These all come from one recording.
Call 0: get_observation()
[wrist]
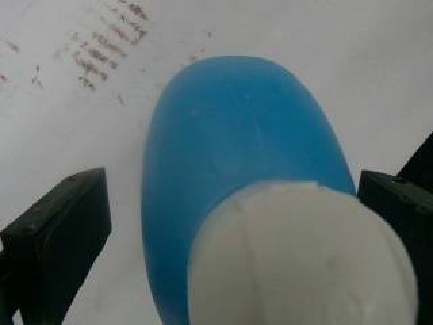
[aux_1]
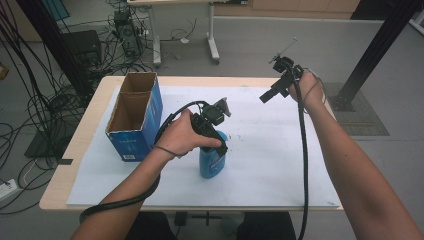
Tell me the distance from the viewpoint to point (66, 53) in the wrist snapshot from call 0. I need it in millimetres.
approx. 212 millimeters
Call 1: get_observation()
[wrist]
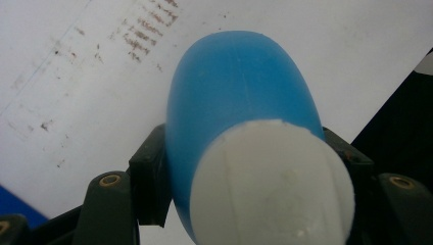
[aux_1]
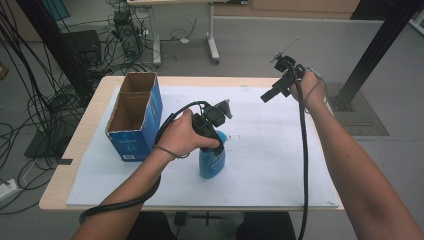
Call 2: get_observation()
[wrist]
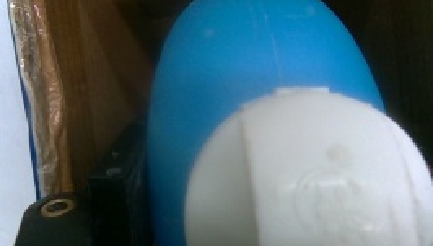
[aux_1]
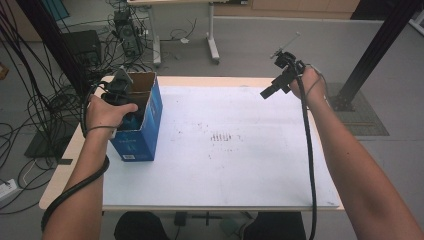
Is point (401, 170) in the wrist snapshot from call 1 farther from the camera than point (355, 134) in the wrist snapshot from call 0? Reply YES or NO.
YES
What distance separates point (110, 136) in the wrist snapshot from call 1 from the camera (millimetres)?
approx. 228 millimeters
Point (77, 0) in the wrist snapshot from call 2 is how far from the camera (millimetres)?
approx. 100 millimeters
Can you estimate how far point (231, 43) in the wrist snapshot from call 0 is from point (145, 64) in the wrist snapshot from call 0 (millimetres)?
approx. 68 millimeters
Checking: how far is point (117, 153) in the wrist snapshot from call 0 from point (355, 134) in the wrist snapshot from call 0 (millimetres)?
approx. 190 millimeters
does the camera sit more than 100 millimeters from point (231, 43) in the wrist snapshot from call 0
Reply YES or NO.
YES
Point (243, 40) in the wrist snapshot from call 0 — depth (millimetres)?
approx. 229 millimeters
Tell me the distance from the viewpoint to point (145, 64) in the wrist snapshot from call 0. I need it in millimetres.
approx. 220 millimeters
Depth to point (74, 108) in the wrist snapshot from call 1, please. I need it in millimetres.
approx. 225 millimeters
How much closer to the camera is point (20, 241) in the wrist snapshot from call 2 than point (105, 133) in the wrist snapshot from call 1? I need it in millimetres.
166 millimeters
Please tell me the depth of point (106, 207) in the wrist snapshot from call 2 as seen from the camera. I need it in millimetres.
approx. 72 millimeters
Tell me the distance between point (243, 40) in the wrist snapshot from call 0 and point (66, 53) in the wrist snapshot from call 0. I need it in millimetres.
approx. 135 millimeters
